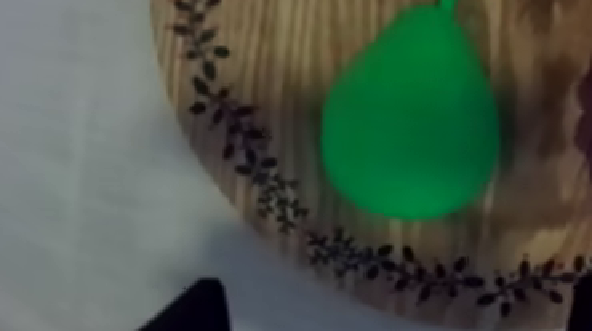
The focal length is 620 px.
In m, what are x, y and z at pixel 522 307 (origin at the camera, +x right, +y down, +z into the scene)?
(0.104, 0.067, 0.269)

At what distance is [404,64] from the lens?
0.219 metres

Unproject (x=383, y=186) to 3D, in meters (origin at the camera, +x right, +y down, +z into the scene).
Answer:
(0.032, 0.008, 0.226)

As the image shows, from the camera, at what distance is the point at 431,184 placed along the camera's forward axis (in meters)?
0.222

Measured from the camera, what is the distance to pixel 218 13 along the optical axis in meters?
0.271

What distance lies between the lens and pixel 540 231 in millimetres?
264

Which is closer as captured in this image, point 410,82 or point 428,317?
point 410,82

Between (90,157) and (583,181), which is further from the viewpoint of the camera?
(90,157)

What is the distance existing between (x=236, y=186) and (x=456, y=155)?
0.356 ft

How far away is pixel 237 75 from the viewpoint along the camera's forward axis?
10.86 inches

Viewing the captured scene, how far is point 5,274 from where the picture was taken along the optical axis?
34.7cm

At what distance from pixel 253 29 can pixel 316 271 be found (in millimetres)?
114

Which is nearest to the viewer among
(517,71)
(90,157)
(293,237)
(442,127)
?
(442,127)

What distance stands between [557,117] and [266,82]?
0.430 feet

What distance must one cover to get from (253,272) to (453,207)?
0.117 m

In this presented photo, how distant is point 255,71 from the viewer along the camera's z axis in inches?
10.82

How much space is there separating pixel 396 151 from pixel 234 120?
0.089 metres

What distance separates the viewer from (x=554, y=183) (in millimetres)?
262

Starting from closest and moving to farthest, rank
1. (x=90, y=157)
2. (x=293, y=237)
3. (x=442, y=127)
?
(x=442, y=127)
(x=293, y=237)
(x=90, y=157)

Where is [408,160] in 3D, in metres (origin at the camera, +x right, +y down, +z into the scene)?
(0.040, -0.002, 0.219)

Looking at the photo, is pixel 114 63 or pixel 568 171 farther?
pixel 114 63

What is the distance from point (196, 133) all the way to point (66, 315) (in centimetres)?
15.0

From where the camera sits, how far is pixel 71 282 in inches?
13.21
